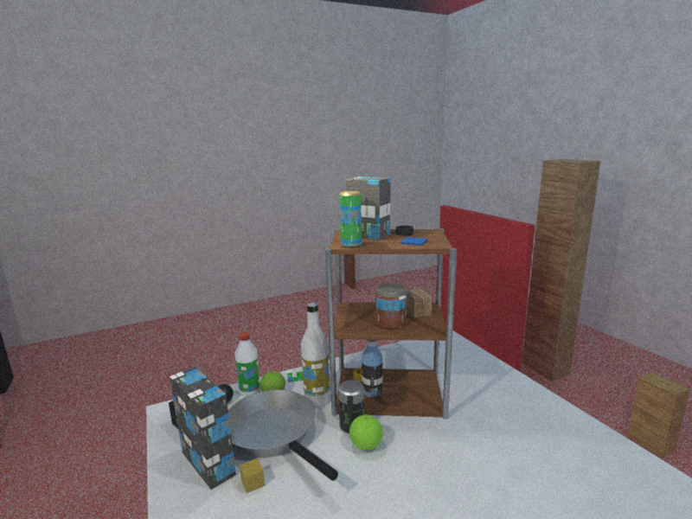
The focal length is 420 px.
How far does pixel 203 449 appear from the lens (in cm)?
90.6

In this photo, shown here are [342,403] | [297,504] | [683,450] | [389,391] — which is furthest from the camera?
[683,450]

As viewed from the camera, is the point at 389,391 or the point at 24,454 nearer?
the point at 389,391

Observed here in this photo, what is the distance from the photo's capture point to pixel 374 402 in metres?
1.196

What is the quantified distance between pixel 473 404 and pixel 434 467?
0.280 m

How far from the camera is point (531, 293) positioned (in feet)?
8.374

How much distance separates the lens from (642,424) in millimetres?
1976

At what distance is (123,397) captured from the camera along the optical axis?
8.111ft

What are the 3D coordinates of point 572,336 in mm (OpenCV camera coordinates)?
(1328, 455, 2481)

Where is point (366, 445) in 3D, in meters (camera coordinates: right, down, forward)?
(0.048, 0.442, 1.003)

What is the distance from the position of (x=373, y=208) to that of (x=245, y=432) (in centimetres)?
67.3

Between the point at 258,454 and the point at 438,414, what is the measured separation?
481mm

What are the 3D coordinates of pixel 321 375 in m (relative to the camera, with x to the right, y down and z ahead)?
(-0.068, 0.323, 1.174)

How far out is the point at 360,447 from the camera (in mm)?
1012

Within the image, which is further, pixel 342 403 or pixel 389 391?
pixel 389 391

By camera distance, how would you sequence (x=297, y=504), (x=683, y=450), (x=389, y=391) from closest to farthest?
(x=297, y=504), (x=389, y=391), (x=683, y=450)

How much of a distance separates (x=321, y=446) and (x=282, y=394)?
0.212 metres

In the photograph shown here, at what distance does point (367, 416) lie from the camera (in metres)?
1.042

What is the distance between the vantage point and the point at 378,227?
3.619ft

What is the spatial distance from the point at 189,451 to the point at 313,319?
42.9 cm

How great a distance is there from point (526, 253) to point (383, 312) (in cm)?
129.5

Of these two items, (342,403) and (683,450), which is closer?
(342,403)

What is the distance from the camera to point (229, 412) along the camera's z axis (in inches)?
44.40
